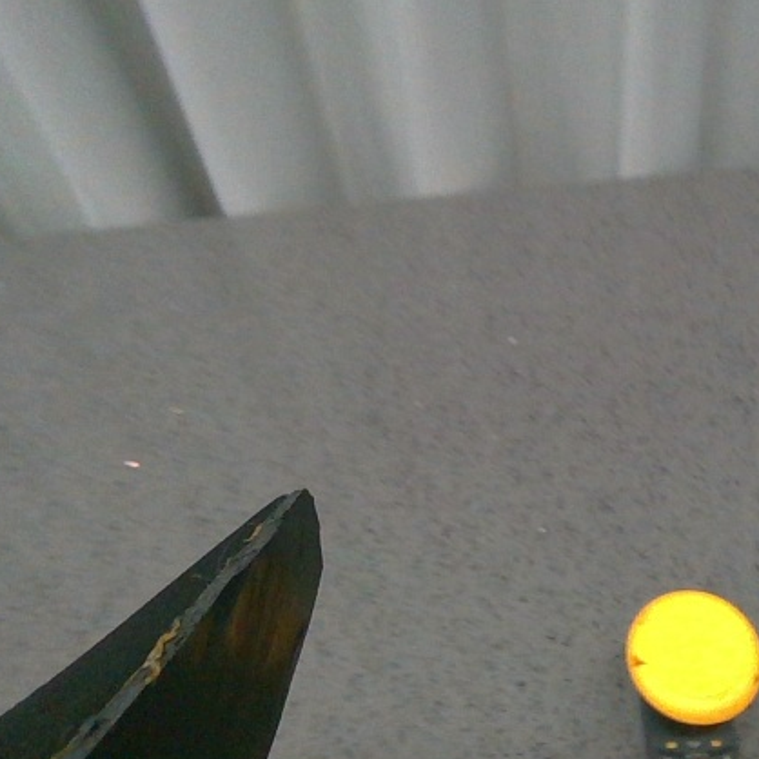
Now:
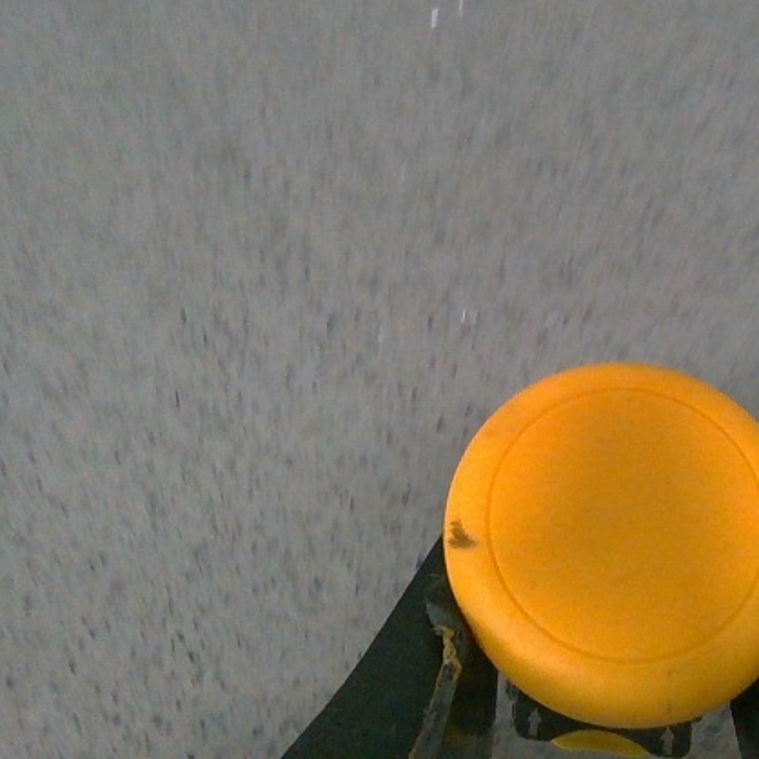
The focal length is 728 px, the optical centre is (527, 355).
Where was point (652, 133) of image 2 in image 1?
[657, 418]
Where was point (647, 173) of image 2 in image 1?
[654, 443]
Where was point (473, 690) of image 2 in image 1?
on the gripper
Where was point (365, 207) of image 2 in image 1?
[468, 458]
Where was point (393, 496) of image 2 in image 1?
[492, 644]
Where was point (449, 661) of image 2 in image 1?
on the gripper
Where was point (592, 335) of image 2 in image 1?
[623, 543]
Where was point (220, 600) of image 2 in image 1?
[372, 711]
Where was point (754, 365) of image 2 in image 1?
[729, 565]
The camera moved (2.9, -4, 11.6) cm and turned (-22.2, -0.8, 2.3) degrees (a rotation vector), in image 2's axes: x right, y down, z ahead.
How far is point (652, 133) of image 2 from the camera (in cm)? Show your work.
Same point in image 1: (657, 418)
Lens distortion: small
Without the rotation = (657, 418) rotated by (22.2, 0.8, -2.3) degrees = (670, 123)
Shift in x = 670 - 652 = 18 px
Pixels from centre = 670 - 527 = 143 px
Depth = (focal length * move right - pixels from centre * move ahead) / shift = (728 * 2.9 - 143 * 11.6) / 18 = (2111.2 - 1658.8) / 18 = 452.4 / 18 = 25.1 cm
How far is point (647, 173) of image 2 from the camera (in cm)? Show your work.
Same point in image 1: (654, 443)
Lens distortion: small
Without the rotation = (654, 443) rotated by (22.2, 0.8, -2.3) degrees = (666, 150)
Shift in y = 150 - 173 = -23 px
Pixels from centre = 150 - 355 = -205 px
Depth = (focal length * move down - pixels from centre * move ahead) / shift = (728 * (-4) - (-205) * 11.6) / (-23) = (-2912 - (-2378)) / (-23) = -534 / (-23) = 23.2 cm
